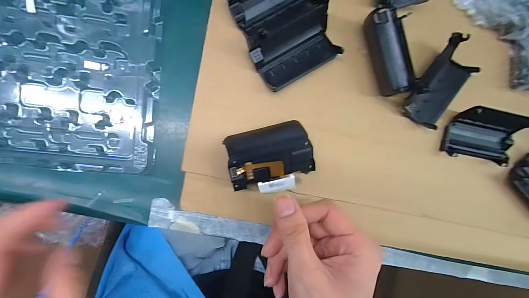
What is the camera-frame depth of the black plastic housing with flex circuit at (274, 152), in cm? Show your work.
Edges: (227, 169), (313, 148)
True span across the view ≈ 7.6 cm
Span in the image = √((313 - 227)² + (169 - 148)²) = 89 px
Focal length ≈ 260 px
Depth = focal length × true span / span in the image = 260 × 7.6 / 89 = 22.2 cm
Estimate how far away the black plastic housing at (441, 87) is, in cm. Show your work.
Edges: (469, 36), (408, 118)
True span across the view ≈ 9.3 cm
Span in the image = √((469 - 408)² + (118 - 36)²) = 102 px
Depth = focal length × true span / span in the image = 260 × 9.3 / 102 = 23.7 cm
